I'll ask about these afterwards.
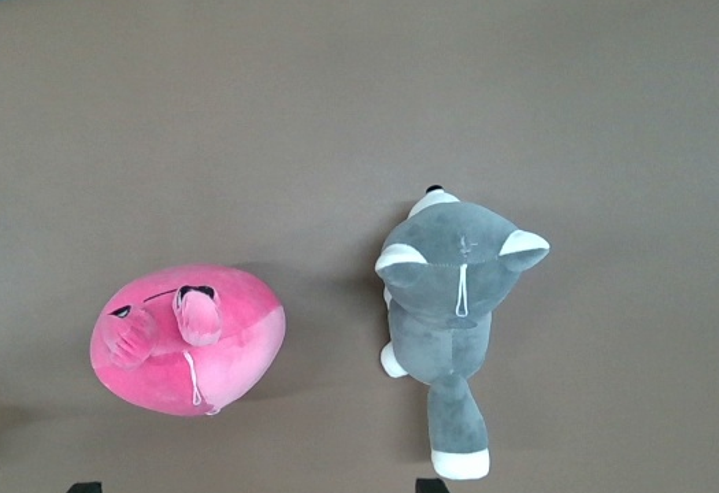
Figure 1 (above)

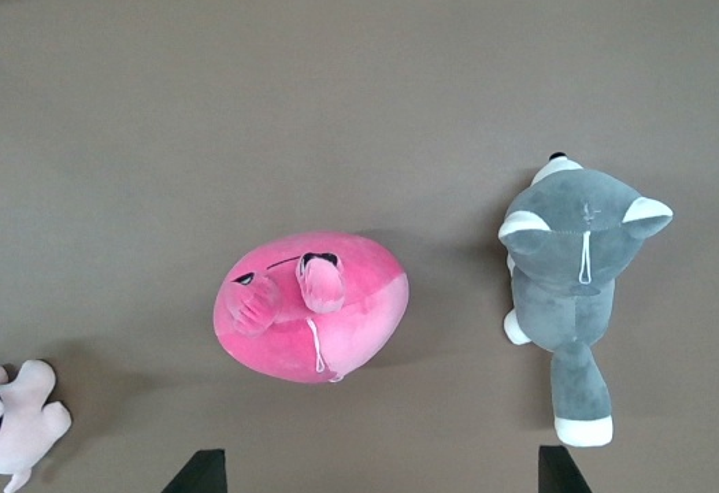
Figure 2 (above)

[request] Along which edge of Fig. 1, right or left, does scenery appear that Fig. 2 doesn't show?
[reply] right
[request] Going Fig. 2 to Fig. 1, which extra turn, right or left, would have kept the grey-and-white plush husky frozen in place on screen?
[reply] left
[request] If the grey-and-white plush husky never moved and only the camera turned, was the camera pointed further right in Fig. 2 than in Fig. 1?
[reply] no
